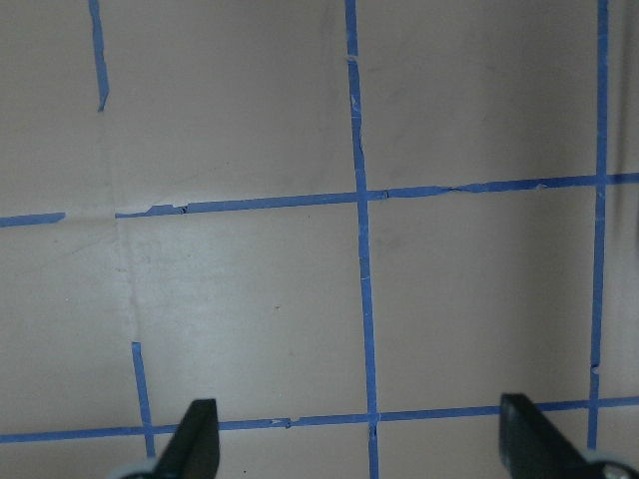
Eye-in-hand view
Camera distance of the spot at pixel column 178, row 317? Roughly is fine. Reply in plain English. The spot at pixel column 178, row 317 appears at a camera distance of 0.49 m.
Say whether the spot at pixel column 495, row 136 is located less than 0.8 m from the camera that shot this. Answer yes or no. Yes
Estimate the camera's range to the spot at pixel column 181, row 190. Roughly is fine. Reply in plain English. The spot at pixel column 181, row 190 appears at a camera distance of 0.46 m.
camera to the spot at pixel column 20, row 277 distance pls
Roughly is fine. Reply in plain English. The spot at pixel column 20, row 277 appears at a camera distance of 0.48 m.
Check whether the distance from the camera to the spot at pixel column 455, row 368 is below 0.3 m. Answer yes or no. No
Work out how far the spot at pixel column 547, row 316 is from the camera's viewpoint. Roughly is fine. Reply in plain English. Relative to the camera, the spot at pixel column 547, row 316 sits at a depth of 0.48 m.
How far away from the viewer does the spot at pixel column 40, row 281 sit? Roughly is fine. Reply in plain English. The spot at pixel column 40, row 281 lies at roughly 0.48 m from the camera.
